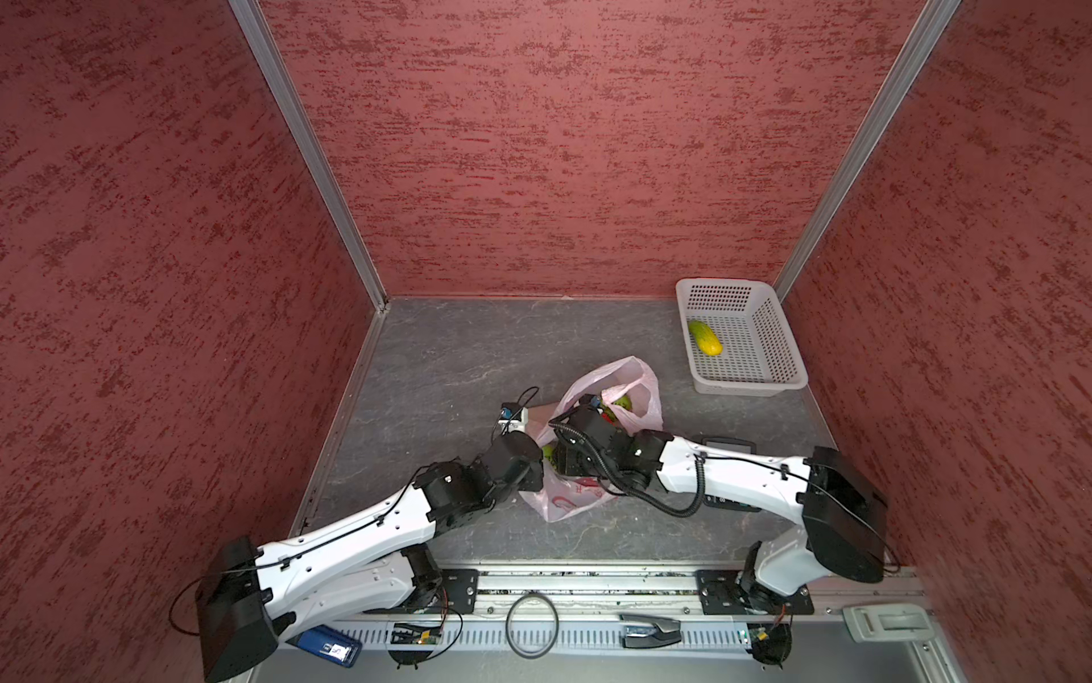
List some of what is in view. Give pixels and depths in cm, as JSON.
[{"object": "black cable loop", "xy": [520, 597], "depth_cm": 73.6}, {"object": "black stapler", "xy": [639, 631], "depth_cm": 69.9}, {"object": "aluminium front rail", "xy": [512, 608], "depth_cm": 72.4}, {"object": "grey plastic holder", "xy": [866, 622], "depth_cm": 69.7}]
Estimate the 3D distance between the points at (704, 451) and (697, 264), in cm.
75.9
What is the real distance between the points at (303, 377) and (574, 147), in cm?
78.2
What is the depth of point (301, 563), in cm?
43.6
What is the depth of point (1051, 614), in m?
0.57
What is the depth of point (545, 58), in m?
0.78
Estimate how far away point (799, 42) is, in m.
0.77
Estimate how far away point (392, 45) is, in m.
0.77
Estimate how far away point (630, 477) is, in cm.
58.5
